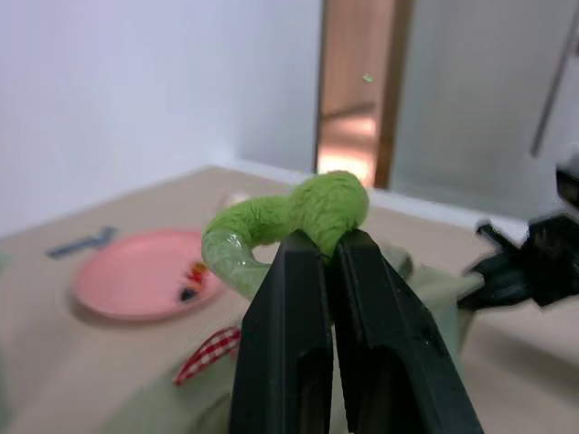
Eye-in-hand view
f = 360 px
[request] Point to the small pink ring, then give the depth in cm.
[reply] I can't find the small pink ring in this picture.
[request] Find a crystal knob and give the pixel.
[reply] This photo doesn't show any crystal knob.
